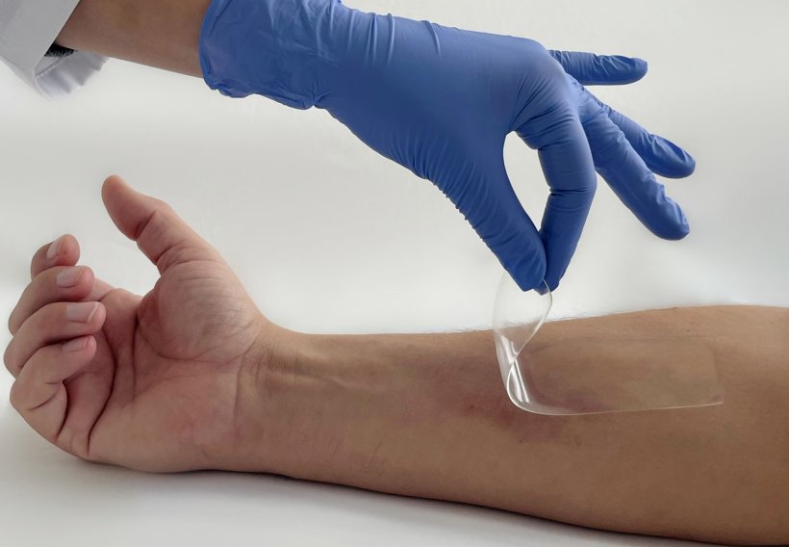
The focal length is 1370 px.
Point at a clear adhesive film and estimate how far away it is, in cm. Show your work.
Location: (595, 364)
Edges: (496, 343), (722, 389)
Span in pixels = √((722 - 496)² + (389 - 343)²) = 231 px
Real span ≈ 10.3 cm
Depth = focal length · real span / span in pixels = 1370 · 10.3 / 231 = 61.1 cm
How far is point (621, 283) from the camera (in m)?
0.739
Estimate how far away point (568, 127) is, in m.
0.607
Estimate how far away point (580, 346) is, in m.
0.627
